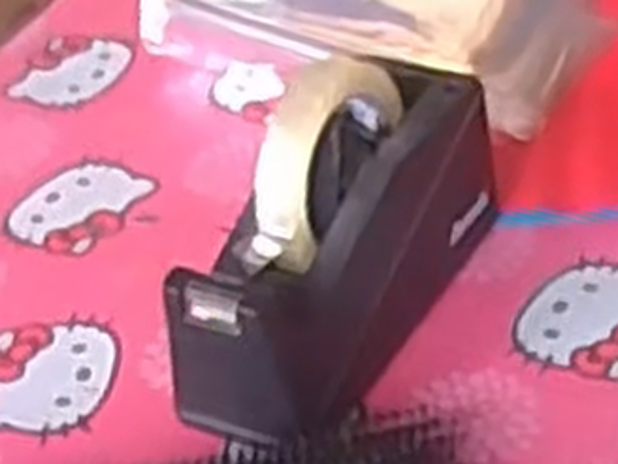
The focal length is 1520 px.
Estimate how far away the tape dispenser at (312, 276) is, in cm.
72.2
